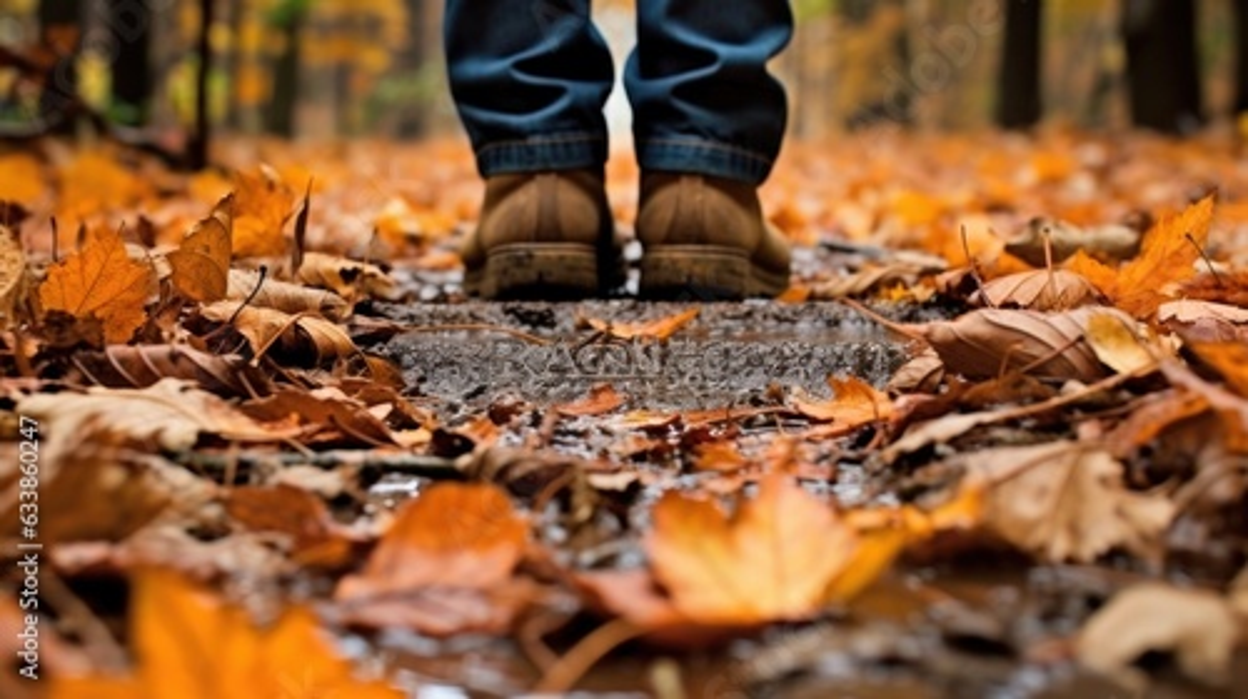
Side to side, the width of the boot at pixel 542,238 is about 0.10 m.
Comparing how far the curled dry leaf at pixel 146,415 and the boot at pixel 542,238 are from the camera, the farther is the boot.
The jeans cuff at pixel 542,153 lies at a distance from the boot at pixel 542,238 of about 0.06 m.
